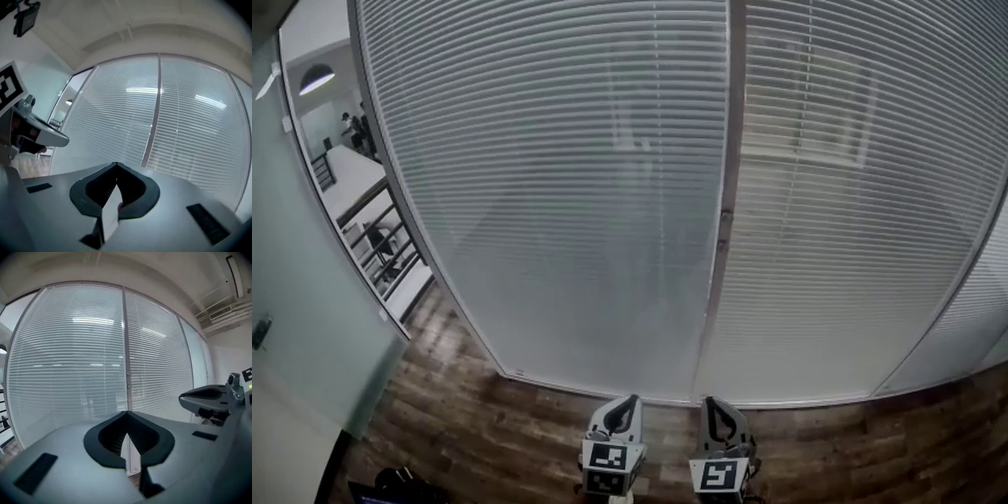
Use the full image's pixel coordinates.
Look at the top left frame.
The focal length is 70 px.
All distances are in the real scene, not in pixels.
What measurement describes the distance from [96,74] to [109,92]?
594mm

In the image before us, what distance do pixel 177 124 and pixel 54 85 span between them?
2.38 metres

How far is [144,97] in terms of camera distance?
59.7 cm

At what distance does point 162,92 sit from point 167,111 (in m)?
0.18

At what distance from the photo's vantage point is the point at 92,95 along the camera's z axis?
2.654 ft

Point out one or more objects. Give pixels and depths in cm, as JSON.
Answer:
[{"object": "blinds", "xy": [120, 123], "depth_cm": 58.2}]

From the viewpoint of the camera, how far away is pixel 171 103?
51.6 cm

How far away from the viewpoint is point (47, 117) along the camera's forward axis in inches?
44.26

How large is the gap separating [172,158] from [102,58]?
1825 mm

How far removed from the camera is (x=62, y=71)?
125.4 cm

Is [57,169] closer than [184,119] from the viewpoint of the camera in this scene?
No

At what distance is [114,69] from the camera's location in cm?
87.4

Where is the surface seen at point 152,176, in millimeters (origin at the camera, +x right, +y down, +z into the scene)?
(164, 297, 390)

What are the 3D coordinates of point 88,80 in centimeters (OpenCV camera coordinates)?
(-58.2, -72.7, 97.9)

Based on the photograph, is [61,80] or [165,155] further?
[61,80]

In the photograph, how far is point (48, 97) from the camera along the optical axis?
109.9 centimetres

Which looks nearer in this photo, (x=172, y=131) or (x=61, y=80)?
(x=172, y=131)

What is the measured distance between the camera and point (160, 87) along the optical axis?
58.1cm
